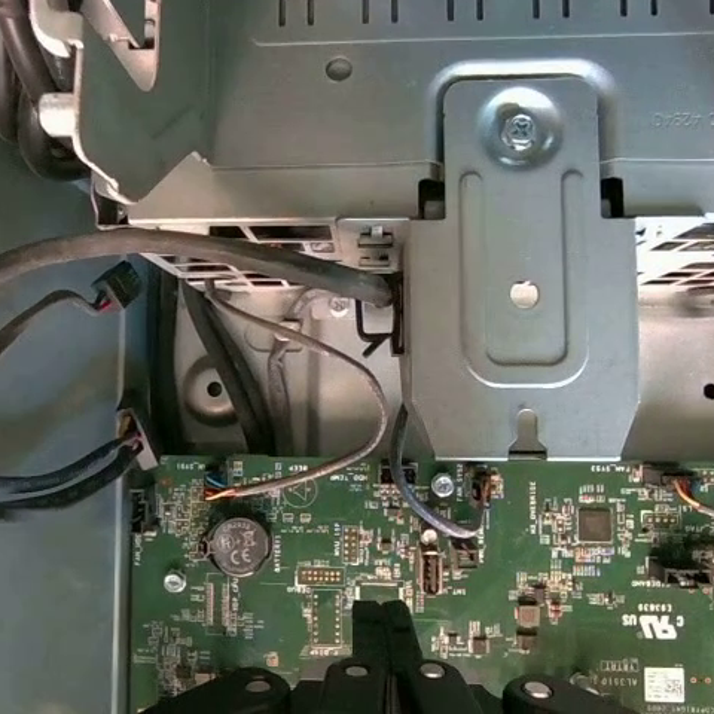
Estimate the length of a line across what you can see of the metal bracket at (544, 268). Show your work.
True span ~ 4.9 cm
Endpoints: (406, 268), (634, 268)
Span in pixels = 634 - 406 = 228 px
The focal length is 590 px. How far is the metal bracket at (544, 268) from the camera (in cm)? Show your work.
Depth = focal length * true span / span in pixels = 590 * 4.9 / 228 = 12.7 cm
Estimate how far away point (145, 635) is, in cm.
20.9
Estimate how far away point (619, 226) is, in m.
0.13
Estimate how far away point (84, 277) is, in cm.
16.4
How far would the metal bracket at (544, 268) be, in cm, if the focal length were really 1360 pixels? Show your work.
Depth = focal length * true span / span in pixels = 1360 * 4.9 / 228 = 29.2 cm
